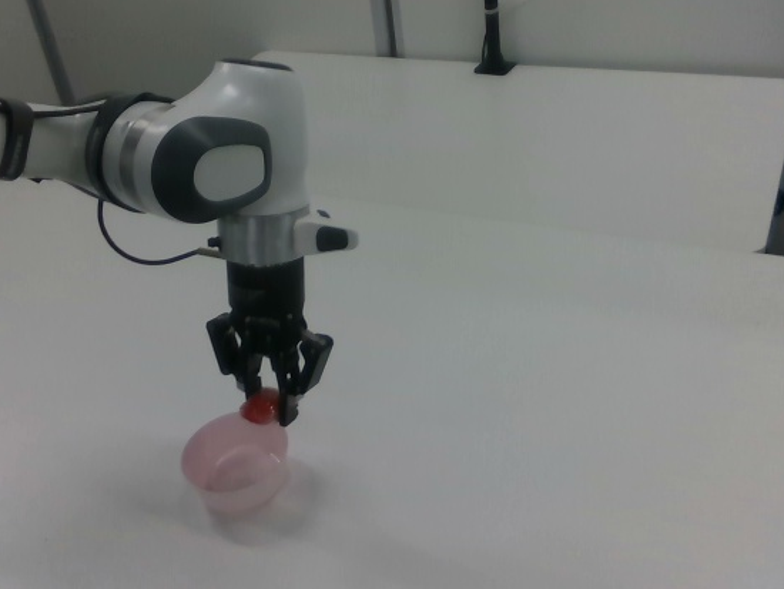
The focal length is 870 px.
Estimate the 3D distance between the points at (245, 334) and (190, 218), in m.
0.17
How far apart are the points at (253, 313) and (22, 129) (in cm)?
25.8
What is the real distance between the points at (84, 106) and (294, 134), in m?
0.18
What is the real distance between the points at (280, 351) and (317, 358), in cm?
4.1
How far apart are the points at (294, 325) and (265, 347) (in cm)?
3.7
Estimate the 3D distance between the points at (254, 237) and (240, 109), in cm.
11.9
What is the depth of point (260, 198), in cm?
76.8
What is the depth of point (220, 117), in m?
0.71
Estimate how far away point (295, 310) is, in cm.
82.7
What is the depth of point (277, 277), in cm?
80.4
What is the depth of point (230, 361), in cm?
87.8
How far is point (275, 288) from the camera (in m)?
0.81
